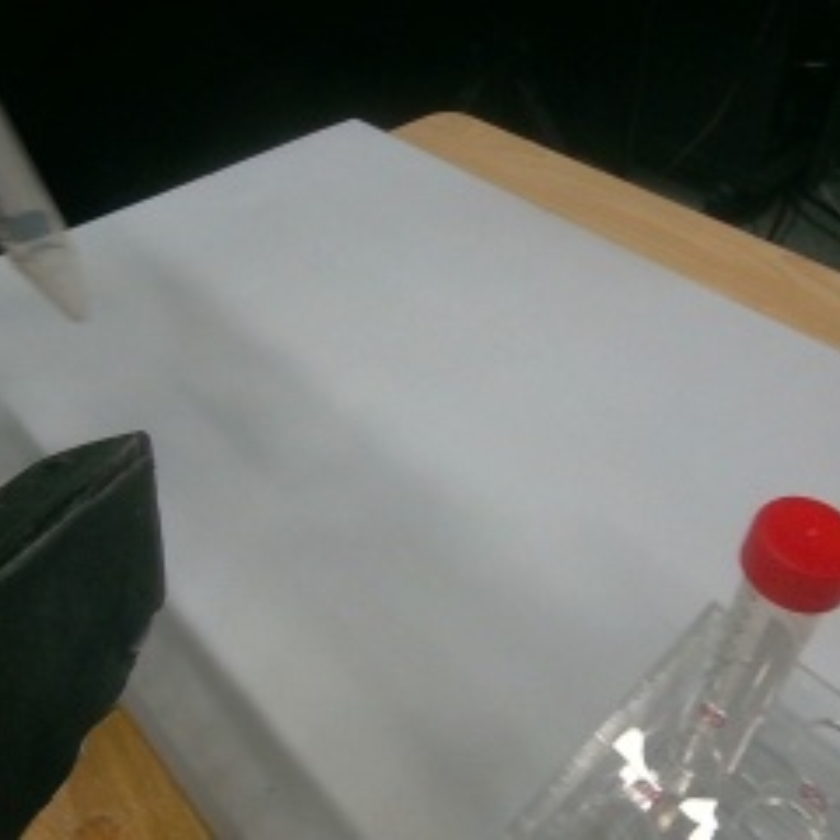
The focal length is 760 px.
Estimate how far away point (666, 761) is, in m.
0.168
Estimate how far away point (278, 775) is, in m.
0.238
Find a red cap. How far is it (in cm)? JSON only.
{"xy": [803, 544], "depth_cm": 14.1}
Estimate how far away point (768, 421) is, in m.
0.341
